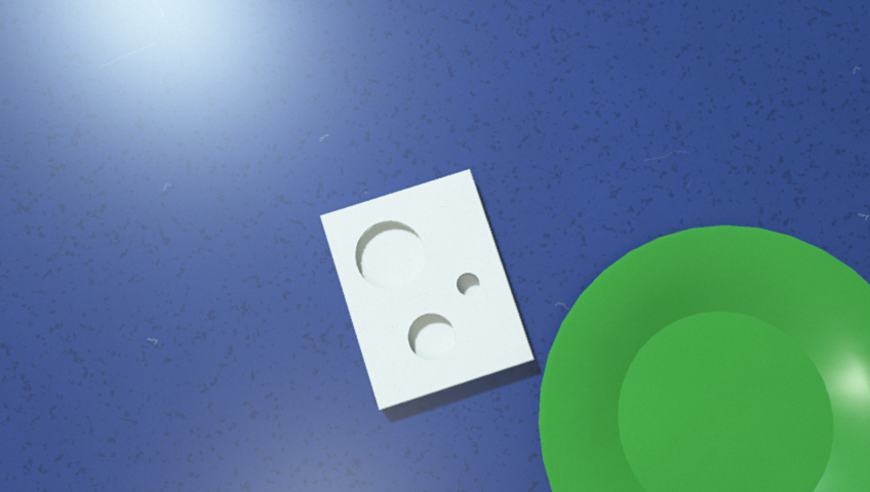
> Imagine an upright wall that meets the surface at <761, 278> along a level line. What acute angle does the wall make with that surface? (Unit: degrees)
69°.
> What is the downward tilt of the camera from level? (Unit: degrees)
81°.
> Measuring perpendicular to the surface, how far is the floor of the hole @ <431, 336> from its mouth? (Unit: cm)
0.7 cm.
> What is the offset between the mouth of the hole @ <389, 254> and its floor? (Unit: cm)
0.6 cm.
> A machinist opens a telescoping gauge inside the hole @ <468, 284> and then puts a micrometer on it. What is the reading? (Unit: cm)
1.0 cm.
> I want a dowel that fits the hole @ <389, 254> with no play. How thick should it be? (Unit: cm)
3.1 cm.
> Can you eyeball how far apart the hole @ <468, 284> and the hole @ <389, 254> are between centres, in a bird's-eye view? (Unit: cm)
3.7 cm.
